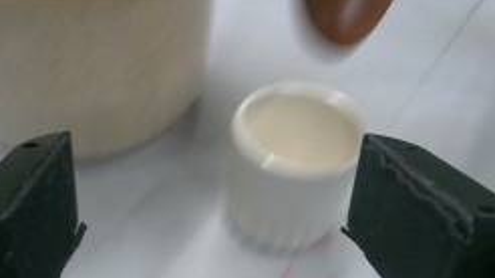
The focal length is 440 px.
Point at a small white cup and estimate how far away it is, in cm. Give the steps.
Location: (298, 127)
Edge pixels: (270, 249), (308, 84)
Size in the image = sqrt((308 - 270)^2 + (249 - 84)^2) = 169 px
Real size ≈ 9.0 cm
Distance = focal length * real size / size in the image = 440 * 9.0 / 169 = 23.4 cm
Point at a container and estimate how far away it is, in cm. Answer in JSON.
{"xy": [65, 41], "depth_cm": 19.4}
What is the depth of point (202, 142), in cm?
30.3
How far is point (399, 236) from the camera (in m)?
0.094
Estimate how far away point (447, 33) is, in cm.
39.8
